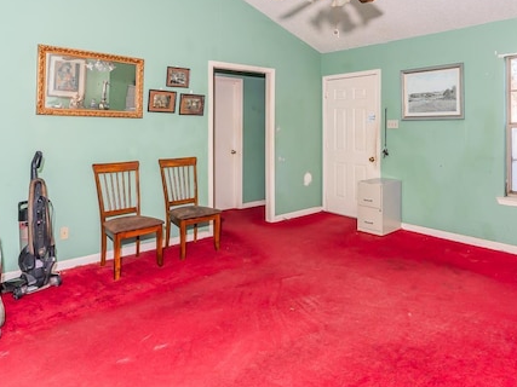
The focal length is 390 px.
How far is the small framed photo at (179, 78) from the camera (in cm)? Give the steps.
Edge pixels: (166, 77), (190, 77)
Real size ≈ 25.6 cm
Apparent size = 190 - 166 = 24 px
Depth = focal length · real size / apparent size = 390 · 25.6 / 24 = 416.0 cm
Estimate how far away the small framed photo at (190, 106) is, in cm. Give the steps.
Edge pixels: (179, 104), (204, 104)
Real size ≈ 28.3 cm
Apparent size = 204 - 179 = 25 px
Depth = focal length · real size / apparent size = 390 · 28.3 / 25 = 441.5 cm
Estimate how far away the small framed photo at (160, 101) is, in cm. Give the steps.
Edge pixels: (147, 101), (176, 101)
Real size ≈ 29.8 cm
Apparent size = 176 - 147 = 29 px
Depth = focal length · real size / apparent size = 390 · 29.8 / 29 = 400.8 cm
